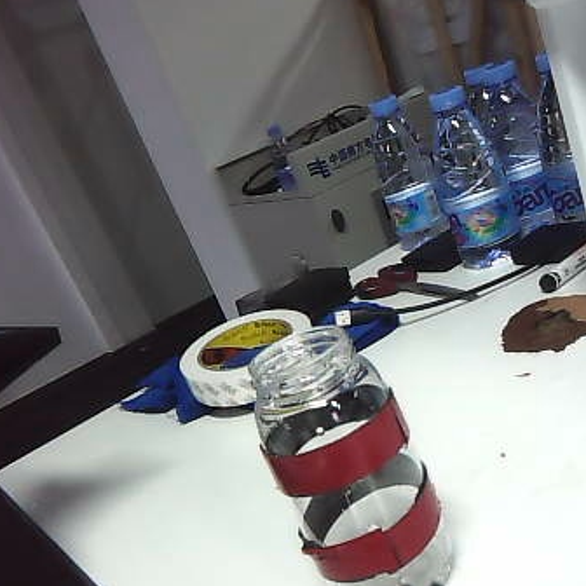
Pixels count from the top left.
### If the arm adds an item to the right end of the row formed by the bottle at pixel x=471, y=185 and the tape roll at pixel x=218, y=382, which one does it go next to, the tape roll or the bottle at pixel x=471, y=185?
the bottle

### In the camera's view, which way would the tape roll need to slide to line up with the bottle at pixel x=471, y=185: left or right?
right

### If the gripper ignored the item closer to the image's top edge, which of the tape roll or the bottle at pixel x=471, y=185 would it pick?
the tape roll

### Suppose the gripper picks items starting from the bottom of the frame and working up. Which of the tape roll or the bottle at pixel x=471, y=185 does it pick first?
the tape roll

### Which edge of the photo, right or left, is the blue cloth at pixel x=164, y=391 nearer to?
left

